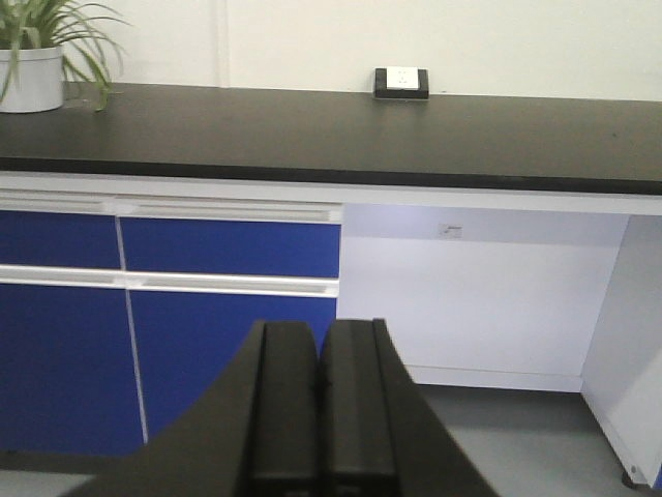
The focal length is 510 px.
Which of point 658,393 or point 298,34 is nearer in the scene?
point 658,393

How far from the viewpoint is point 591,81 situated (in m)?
1.437

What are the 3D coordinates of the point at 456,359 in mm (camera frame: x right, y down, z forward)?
(379, 368, 1413)

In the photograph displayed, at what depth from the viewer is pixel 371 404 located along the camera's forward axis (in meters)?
0.085

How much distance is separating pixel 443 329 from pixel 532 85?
0.729 metres

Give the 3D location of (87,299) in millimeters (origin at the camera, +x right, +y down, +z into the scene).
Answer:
(-433, 137, 958)

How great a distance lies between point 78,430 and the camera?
108.6 centimetres

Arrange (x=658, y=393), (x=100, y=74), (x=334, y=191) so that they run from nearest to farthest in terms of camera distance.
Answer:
(x=334, y=191)
(x=658, y=393)
(x=100, y=74)

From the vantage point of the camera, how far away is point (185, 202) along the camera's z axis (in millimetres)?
877

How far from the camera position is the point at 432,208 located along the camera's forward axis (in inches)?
48.15

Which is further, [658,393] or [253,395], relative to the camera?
[658,393]

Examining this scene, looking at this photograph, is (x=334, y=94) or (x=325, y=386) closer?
(x=325, y=386)

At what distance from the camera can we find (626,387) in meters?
1.195

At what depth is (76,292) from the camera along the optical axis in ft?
3.128

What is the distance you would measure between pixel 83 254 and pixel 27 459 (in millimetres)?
627

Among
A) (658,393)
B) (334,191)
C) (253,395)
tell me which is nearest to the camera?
(253,395)

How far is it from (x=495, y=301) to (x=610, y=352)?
0.289 metres

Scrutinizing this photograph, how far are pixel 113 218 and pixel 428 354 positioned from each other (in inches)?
36.05

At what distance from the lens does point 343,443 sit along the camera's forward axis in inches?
3.00

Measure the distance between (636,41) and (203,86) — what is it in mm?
1202

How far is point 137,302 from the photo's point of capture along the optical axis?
0.957 meters

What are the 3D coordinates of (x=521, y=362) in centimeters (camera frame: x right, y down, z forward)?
(55.3, 37.3, 140.4)
